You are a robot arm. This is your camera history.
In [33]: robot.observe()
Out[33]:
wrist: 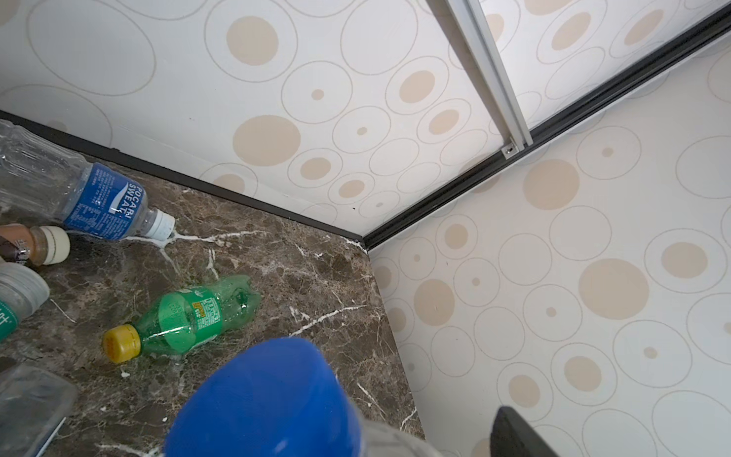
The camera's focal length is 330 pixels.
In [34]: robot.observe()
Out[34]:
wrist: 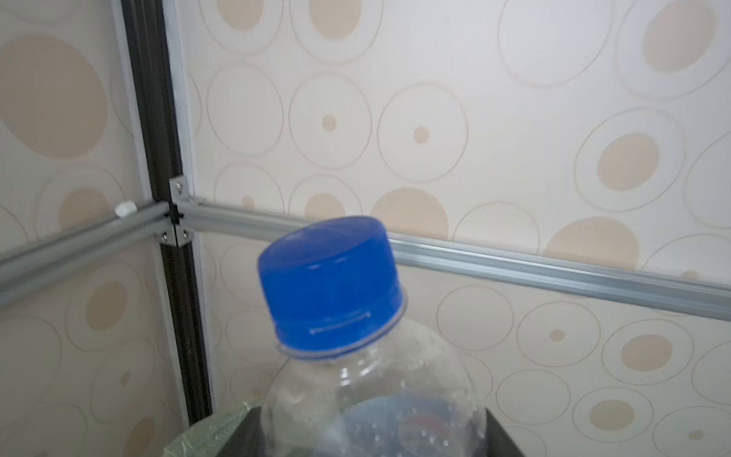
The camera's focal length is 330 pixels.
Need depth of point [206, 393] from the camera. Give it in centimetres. about 59.2 cm
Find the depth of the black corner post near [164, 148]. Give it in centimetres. about 42.9 cm
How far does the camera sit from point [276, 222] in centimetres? about 43.2 cm
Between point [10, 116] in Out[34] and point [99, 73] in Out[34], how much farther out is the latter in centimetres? about 7.2 cm
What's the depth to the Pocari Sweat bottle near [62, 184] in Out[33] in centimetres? about 30.4 cm
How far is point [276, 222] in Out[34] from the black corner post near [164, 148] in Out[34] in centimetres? about 16.7 cm
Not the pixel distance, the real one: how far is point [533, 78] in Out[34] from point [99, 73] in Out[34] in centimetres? about 46.3 cm
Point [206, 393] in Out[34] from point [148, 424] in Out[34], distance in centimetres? about 9.9 cm
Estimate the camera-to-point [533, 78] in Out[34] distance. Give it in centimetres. about 34.9 cm
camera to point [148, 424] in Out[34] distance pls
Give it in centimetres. about 50.5 cm
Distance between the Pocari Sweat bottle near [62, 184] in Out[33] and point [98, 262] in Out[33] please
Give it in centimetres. about 8.3 cm
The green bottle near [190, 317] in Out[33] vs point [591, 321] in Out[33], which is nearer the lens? the green bottle near [190, 317] in Out[33]
